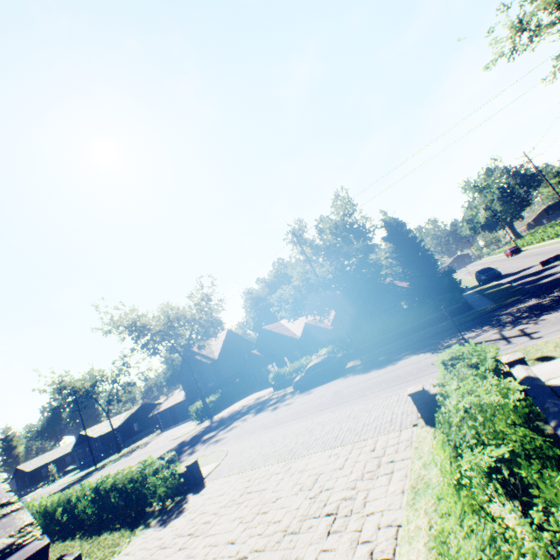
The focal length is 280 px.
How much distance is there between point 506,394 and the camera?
13.1ft

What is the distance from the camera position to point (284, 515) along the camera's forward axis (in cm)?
695

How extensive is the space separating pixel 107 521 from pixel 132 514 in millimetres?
2074

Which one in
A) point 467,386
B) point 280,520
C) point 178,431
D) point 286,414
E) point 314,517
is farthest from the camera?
point 178,431

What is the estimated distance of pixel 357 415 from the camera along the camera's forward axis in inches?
435

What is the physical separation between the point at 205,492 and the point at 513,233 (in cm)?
9958

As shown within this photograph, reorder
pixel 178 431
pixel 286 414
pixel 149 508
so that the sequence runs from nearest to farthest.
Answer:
1. pixel 149 508
2. pixel 286 414
3. pixel 178 431

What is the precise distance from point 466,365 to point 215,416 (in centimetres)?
3327

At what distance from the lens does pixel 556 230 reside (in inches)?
1591

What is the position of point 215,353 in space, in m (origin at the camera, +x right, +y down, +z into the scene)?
(-10.86, 12.49, 47.28)

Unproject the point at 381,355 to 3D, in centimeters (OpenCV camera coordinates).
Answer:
(738, 552, 2044)

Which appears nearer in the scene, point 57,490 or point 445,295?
point 445,295

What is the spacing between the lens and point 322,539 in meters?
5.55

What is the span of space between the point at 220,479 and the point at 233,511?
3.65 meters

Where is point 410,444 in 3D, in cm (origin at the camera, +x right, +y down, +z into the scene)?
(341, 430, 730)

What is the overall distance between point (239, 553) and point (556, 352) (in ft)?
32.8

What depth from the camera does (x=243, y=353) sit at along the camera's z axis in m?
52.0

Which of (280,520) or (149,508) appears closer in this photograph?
(280,520)

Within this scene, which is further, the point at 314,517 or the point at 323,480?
the point at 323,480

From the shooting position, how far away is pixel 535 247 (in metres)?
46.7

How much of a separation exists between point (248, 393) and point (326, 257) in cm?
2746

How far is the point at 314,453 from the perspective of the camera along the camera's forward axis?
381 inches

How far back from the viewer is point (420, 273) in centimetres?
2348
